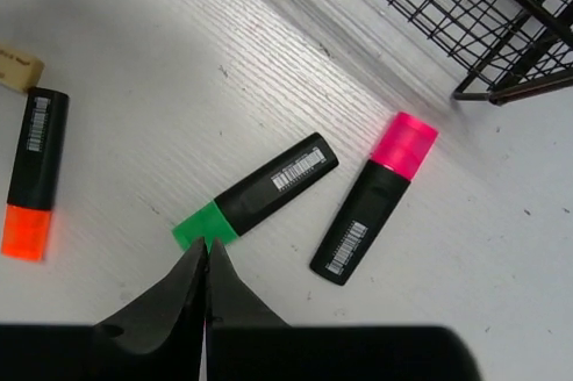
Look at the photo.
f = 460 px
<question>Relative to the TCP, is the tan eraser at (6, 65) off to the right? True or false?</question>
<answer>False</answer>
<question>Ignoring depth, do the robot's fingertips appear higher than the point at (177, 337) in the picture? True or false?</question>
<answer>True</answer>
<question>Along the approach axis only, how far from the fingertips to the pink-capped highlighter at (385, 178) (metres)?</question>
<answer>About 0.090 m</answer>
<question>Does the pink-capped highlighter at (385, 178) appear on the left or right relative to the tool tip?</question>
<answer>Right</answer>
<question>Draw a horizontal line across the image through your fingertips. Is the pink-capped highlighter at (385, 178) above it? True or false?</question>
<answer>True</answer>
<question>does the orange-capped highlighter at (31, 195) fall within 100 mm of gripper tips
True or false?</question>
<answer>False</answer>
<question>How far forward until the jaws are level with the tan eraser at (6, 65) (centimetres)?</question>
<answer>About 15.1 cm</answer>
